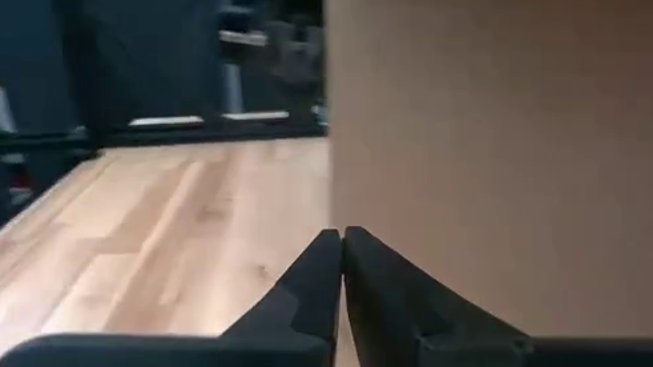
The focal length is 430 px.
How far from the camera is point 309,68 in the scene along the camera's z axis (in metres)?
0.482

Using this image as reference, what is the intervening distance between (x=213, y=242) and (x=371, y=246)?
1.268ft

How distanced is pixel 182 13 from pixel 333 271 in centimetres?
73.8

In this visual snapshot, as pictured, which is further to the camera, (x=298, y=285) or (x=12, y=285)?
(x=12, y=285)

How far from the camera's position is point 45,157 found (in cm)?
74.8

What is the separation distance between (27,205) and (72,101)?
0.248m

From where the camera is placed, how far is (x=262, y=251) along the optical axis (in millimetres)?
435

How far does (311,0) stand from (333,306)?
1.512 feet

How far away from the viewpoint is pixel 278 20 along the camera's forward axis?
1.550ft

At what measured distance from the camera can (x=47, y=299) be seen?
14.45 inches

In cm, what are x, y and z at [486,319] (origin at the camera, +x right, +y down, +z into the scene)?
(2.3, 1.9, 6.4)

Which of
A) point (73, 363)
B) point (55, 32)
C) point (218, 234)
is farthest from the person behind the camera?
point (55, 32)

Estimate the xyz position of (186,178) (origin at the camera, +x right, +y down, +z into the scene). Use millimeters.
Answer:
(-205, -7, 618)

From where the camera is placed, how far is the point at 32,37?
67.8cm

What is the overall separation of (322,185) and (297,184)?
35 mm

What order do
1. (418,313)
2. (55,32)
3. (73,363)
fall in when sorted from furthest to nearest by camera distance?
(55,32) > (418,313) > (73,363)

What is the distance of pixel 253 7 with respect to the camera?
1.541 ft

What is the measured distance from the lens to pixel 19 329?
332 millimetres

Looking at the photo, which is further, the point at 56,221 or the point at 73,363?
the point at 56,221

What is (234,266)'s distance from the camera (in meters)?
0.411

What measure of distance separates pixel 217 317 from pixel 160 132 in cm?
52.2

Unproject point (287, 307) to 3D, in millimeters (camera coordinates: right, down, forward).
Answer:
(-6, 19, 65)

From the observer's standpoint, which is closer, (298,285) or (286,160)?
(298,285)
